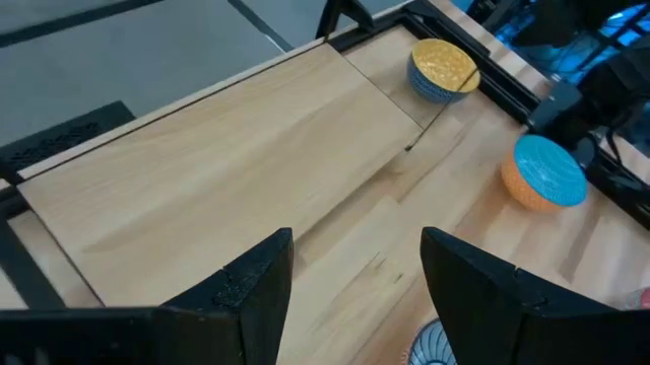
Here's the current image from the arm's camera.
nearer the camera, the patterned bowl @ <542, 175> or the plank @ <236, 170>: The plank.
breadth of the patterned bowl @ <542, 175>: 11 cm.
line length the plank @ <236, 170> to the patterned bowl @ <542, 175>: 43 cm.
